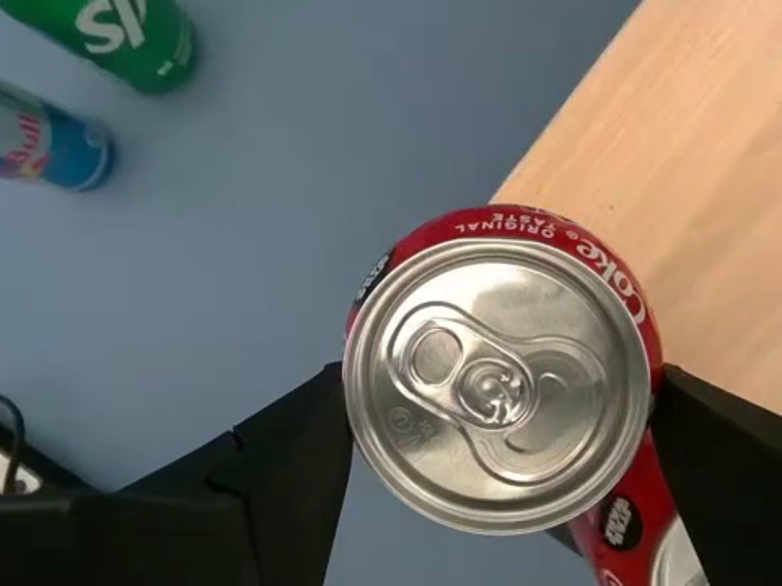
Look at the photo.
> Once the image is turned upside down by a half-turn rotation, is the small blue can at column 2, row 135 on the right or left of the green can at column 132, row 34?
Right.
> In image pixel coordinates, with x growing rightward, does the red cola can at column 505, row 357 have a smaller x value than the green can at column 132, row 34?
No.
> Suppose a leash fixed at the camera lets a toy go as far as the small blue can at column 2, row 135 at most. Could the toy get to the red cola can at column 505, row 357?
Yes.
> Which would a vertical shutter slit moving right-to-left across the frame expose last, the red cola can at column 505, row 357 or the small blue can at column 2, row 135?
The small blue can.
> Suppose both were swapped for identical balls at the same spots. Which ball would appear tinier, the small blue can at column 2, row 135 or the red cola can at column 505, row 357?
The small blue can.
